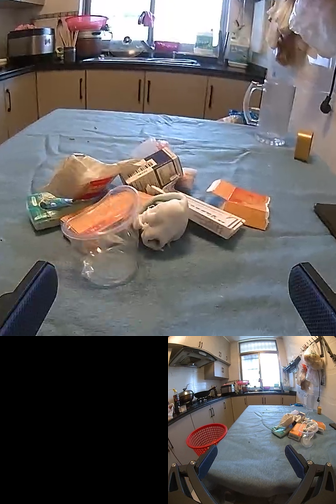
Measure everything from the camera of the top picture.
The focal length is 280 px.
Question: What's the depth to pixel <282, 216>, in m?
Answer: Approximately 0.36 metres

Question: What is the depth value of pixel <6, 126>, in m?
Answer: Approximately 1.36 metres

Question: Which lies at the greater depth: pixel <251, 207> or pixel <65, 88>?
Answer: Pixel <65, 88>

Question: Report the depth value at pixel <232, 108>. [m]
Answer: Approximately 1.63 metres

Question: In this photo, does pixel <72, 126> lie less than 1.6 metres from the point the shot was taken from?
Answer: Yes

